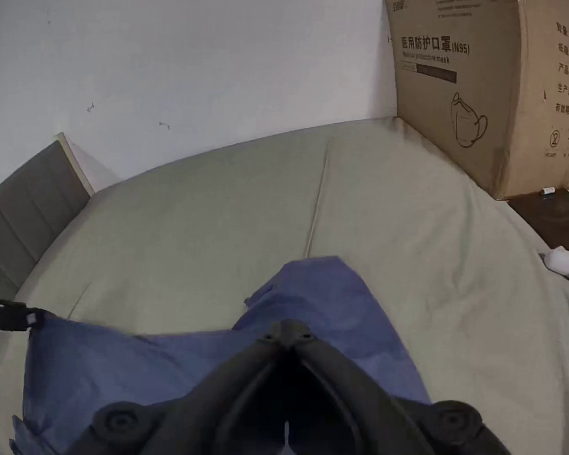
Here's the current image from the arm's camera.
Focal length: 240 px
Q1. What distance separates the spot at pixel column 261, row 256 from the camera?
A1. Approx. 0.392 m

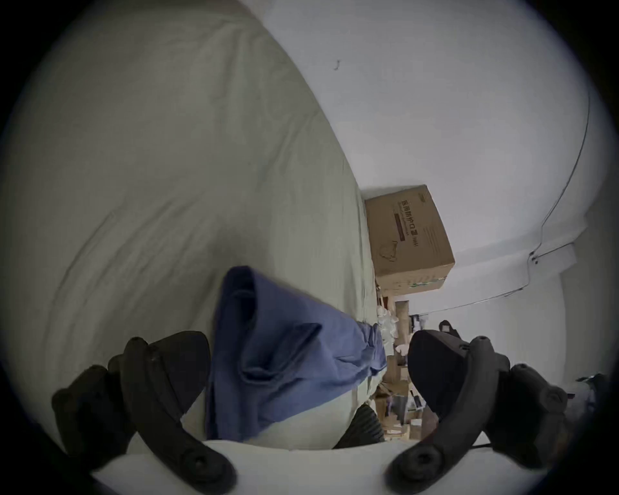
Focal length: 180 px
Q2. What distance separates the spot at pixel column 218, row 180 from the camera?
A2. Approx. 0.147 m

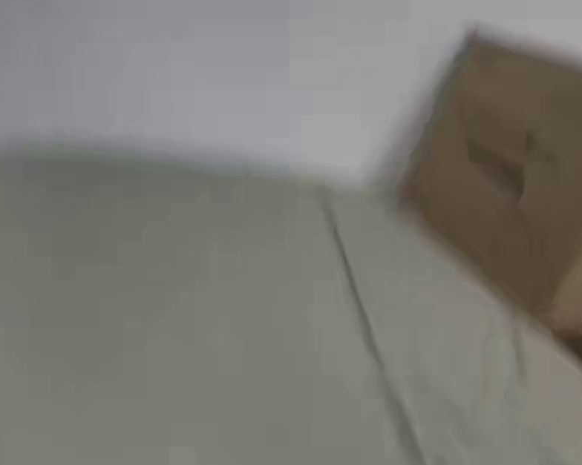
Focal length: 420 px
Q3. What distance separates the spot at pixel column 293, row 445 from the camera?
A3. Approx. 0.354 m

